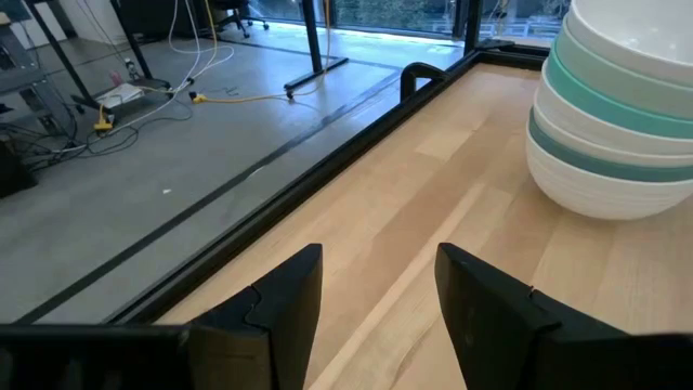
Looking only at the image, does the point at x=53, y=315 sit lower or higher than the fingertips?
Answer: In the image, the point at x=53, y=315 appears lower than the fingertips.
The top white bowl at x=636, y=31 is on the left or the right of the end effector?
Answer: My answer: right.
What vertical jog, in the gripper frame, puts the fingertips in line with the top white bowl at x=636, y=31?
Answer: The TCP, moving up or down in gripper coordinates to center on the top white bowl at x=636, y=31, needs to go 0.087 m up.
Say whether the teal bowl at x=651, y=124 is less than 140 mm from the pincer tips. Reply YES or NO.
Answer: NO
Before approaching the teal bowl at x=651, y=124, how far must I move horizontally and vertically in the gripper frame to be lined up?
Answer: The alignment correction needed for the teal bowl at x=651, y=124 in the end effector's frame is 0.204 m to the right and 0.021 m up.
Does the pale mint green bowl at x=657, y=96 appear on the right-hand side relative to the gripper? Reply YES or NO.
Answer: YES
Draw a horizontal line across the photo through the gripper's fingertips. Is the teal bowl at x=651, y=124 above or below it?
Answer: In the photo, the teal bowl at x=651, y=124 is above the gripper's fingertips.
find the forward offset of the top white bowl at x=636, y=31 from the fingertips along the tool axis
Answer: Around 0.228 m to go.
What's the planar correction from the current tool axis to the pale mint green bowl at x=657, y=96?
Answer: Move 0.197 m to the right and 0.040 m up.
